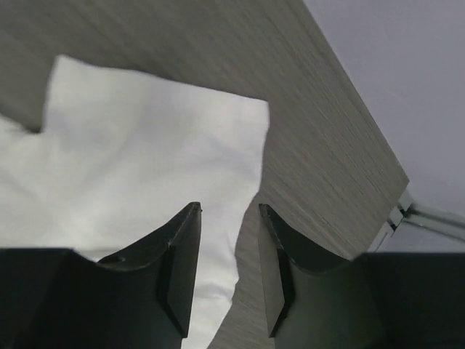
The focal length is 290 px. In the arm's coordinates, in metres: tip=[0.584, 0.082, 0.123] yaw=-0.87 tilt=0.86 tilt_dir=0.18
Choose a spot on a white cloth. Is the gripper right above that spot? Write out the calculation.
White cloth: pixel (133, 145)
Where the gripper would land: (171, 179)
Gap right in the picture ≈ -0.030 m
Gap up in the picture ≈ 0.028 m
Picture right, in the arm's axes = (cos(yaw), sin(yaw)) = (cos(-0.87), sin(-0.87)) = (0.645, -0.764)
Picture up, in the arm's axes = (-sin(yaw), cos(yaw)) = (0.764, 0.645)
Move = gap right × picture right + gap up × picture up = -0.030 × (0.645, -0.764) + 0.028 × (0.764, 0.645) = (0.002, 0.041) m
Target = tip + move = (0.584, 0.082) + (0.002, 0.041) = (0.586, 0.123) m
Length of the move = √(0.002² + 0.041²) = 0.041 m
Lined up (within 0.02 m)? 0.041 ≥ 0.02, so no
